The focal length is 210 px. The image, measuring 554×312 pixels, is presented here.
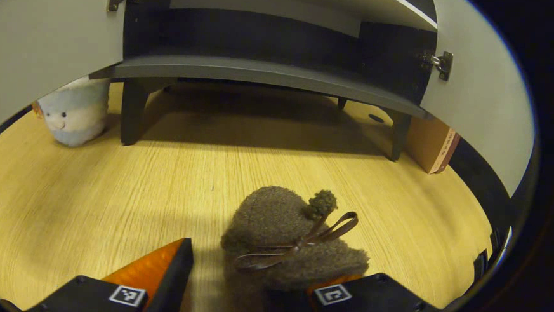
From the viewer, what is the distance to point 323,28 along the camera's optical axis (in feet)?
1.39

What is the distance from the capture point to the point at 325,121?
0.43m

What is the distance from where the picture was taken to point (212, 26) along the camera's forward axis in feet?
1.21

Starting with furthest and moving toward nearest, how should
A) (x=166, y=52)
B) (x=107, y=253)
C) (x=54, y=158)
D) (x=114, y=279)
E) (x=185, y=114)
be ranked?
(x=185, y=114) → (x=166, y=52) → (x=54, y=158) → (x=107, y=253) → (x=114, y=279)

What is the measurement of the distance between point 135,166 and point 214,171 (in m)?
0.10

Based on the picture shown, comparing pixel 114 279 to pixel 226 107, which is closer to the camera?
pixel 114 279

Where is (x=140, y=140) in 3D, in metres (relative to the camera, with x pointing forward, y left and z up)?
(0.230, 0.183, 0.023)

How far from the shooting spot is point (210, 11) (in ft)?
1.11

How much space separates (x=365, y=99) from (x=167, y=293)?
28.3 cm

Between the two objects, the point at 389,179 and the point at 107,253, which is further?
the point at 389,179

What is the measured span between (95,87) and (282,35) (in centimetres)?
42.7

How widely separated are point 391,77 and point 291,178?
0.35 meters

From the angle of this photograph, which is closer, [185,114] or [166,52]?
[166,52]

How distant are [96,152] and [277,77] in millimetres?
250

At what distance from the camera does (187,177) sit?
0.20m

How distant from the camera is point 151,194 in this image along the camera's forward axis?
172mm

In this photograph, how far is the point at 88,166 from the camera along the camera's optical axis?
16.5 centimetres

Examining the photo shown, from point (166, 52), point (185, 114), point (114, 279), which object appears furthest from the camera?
point (185, 114)

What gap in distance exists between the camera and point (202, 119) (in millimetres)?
312

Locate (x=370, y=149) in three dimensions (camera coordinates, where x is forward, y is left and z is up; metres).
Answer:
(0.372, -0.187, 0.012)

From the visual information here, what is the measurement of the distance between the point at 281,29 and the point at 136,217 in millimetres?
513

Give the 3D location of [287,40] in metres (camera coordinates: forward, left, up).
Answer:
(0.430, -0.043, 0.320)

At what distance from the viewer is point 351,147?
355mm
